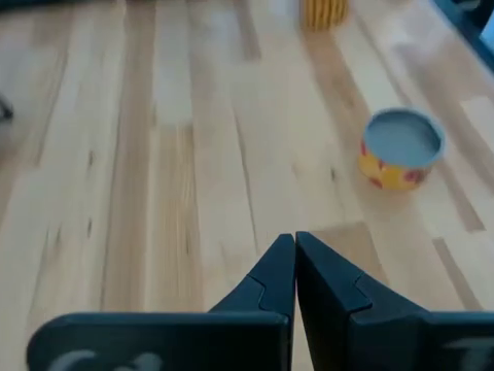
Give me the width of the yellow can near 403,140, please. 6 centimetres
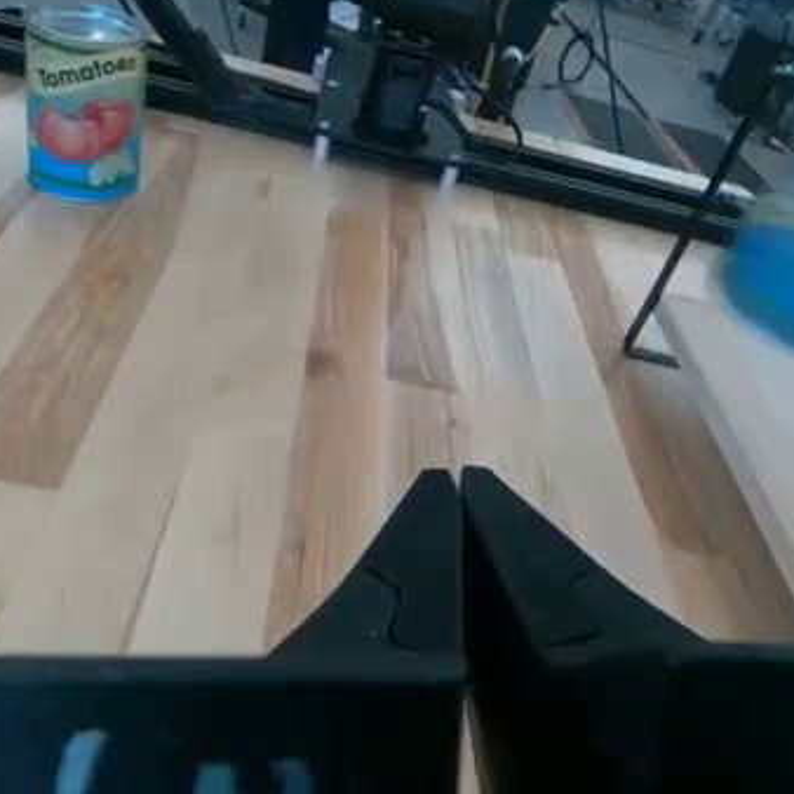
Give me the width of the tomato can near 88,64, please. 6 centimetres
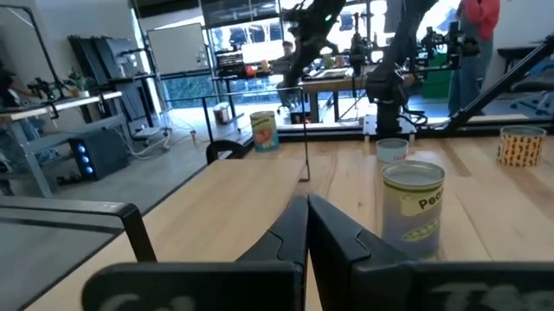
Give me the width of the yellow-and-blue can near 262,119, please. 6 centimetres
